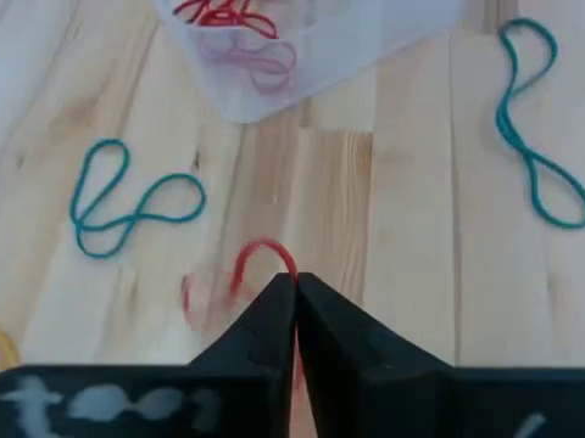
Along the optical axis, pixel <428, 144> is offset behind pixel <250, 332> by 6.5 in.
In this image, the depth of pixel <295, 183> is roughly 9.0 in.
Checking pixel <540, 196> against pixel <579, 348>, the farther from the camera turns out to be pixel <540, 196>.
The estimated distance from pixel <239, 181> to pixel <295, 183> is 1.3 in.
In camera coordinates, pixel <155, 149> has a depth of 9.5 in.
